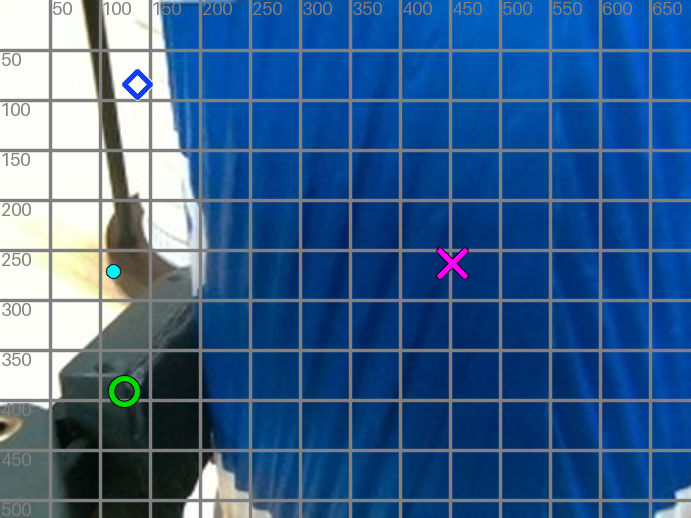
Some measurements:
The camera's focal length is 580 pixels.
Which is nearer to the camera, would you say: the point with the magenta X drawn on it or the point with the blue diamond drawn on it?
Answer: the point with the magenta X drawn on it
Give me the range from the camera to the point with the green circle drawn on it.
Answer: 6.1 centimetres
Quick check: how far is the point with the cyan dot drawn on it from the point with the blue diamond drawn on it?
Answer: 20.8 centimetres
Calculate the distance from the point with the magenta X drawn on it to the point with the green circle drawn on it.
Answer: 3.7 centimetres
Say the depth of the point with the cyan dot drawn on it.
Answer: 24.6 centimetres
